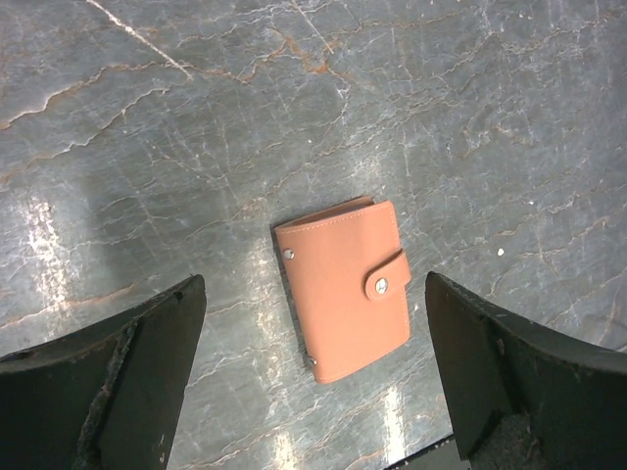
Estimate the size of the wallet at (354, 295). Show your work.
Actual span ≈ 10.7 cm
Edges: (330, 207), (372, 361)
Span in pixels = √((372 - 330)² + (361 - 207)²) = 160 px
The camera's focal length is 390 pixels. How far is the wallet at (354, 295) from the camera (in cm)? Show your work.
Distance from the camera = focal length · actual span / span in pixels = 390 · 10.7 / 160 = 26.1 cm
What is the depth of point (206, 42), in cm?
20.6
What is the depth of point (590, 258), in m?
0.394
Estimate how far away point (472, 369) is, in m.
0.106
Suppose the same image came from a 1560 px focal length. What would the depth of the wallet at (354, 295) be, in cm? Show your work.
Distance from the camera = focal length · actual span / span in pixels = 1560 · 10.7 / 160 = 104.3 cm
